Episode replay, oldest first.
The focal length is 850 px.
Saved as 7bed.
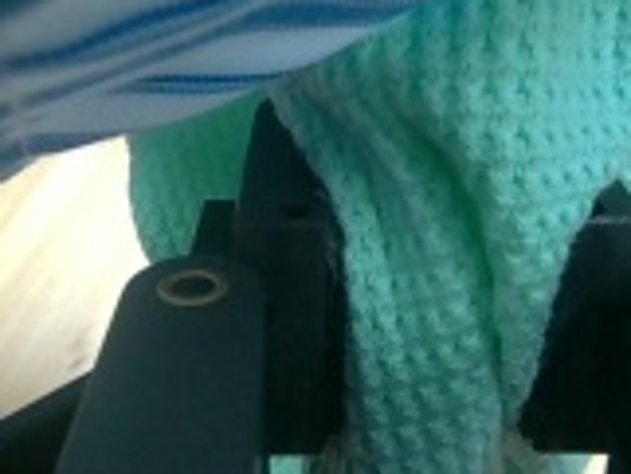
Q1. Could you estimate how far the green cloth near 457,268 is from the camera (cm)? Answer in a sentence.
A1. Along the camera's viewing axis, the green cloth near 457,268 is 7.9 centimeters out.

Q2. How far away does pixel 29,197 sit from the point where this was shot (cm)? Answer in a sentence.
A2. The camera is separated from pixel 29,197 by 32.3 centimeters.

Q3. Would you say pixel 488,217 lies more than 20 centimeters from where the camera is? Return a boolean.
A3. False

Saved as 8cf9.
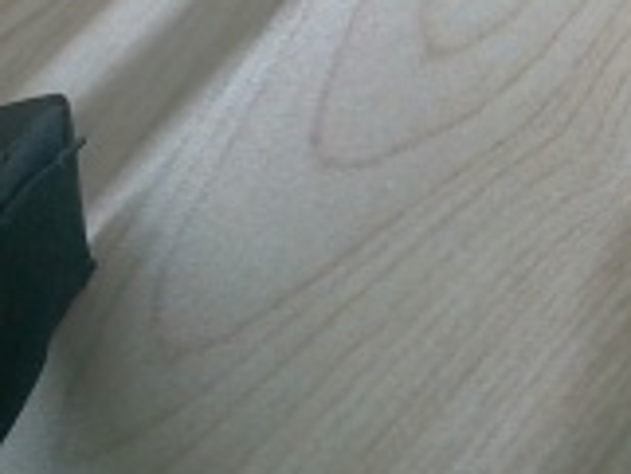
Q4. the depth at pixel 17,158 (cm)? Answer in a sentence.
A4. Pixel 17,158 is at a depth of 8.1 centimeters.

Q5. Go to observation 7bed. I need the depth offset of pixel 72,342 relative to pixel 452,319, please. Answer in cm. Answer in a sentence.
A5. Along the optical axis, pixel 72,342 is offset behind pixel 452,319 by 22.0 centimeters.

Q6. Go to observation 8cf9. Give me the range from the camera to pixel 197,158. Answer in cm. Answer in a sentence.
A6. The range from the camera to pixel 197,158 is 10.9 centimeters.

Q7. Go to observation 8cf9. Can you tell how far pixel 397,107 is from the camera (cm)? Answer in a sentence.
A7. Pixel 397,107 appears at a camera distance of 11.0 centimeters.

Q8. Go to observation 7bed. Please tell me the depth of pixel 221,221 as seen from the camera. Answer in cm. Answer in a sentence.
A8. The depth of pixel 221,221 is 9.2 centimeters.

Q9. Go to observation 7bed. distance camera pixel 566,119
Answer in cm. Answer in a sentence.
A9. The depth of pixel 566,119 is 7.4 centimeters.

